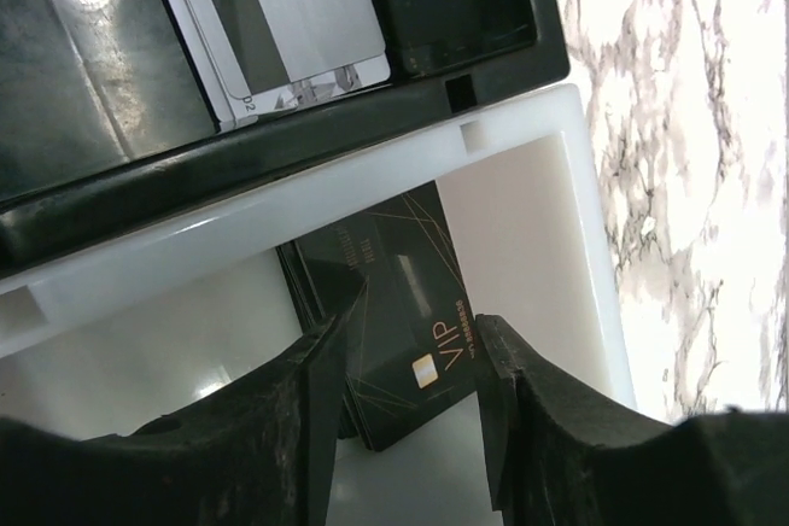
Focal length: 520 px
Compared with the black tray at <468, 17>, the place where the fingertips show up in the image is lower.
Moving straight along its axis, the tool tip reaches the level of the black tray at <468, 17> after 59 millimeters.
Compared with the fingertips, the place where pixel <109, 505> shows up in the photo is lower.
